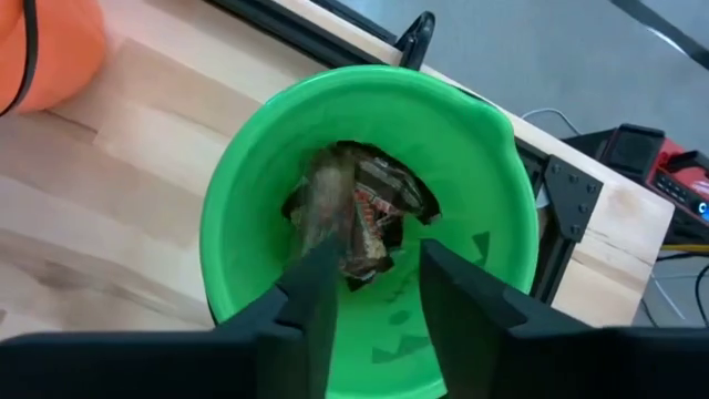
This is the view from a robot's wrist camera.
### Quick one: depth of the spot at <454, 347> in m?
0.08

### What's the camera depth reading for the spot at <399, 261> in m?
0.29

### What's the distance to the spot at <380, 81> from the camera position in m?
0.18

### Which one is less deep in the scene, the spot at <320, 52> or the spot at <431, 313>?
spot at <431, 313>

